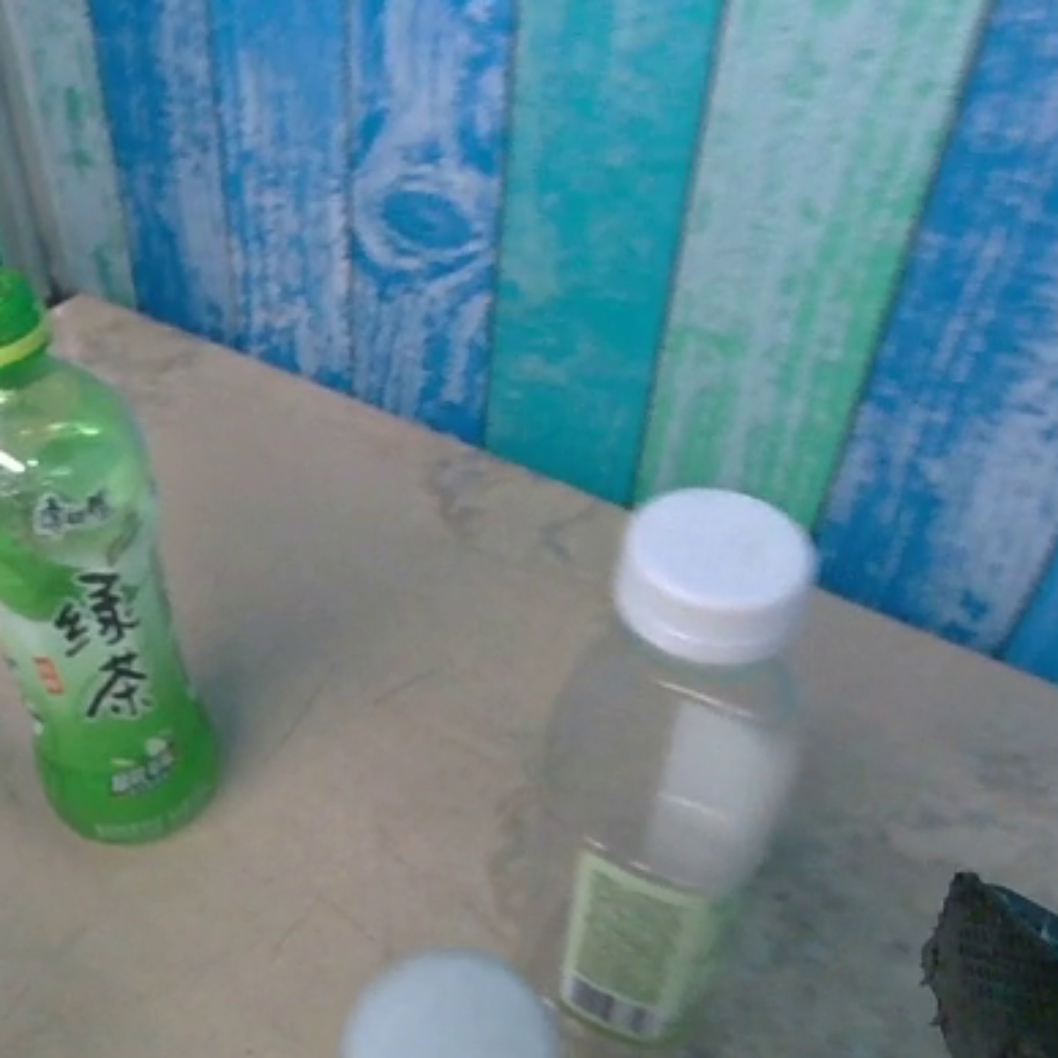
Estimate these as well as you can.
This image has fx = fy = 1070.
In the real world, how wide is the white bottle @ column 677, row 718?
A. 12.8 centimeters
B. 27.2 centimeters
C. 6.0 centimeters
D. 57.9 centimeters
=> C.
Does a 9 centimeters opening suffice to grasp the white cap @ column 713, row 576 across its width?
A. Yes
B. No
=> A.
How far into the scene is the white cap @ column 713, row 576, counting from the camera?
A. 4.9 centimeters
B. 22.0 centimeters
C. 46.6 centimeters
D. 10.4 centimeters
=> B.
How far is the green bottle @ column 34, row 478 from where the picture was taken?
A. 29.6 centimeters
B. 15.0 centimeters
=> A.
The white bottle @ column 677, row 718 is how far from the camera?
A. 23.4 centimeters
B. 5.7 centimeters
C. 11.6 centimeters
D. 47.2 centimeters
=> A.
